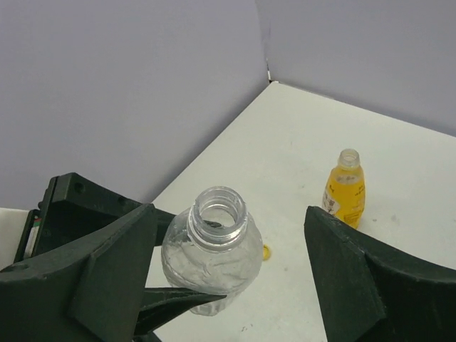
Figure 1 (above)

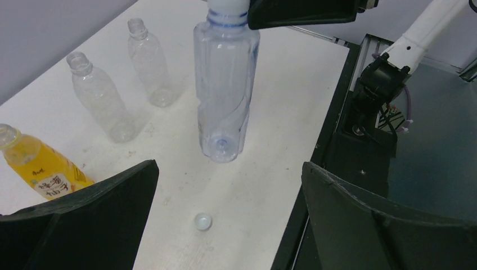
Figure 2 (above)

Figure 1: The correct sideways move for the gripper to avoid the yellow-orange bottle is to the left.
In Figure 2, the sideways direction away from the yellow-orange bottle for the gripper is right.
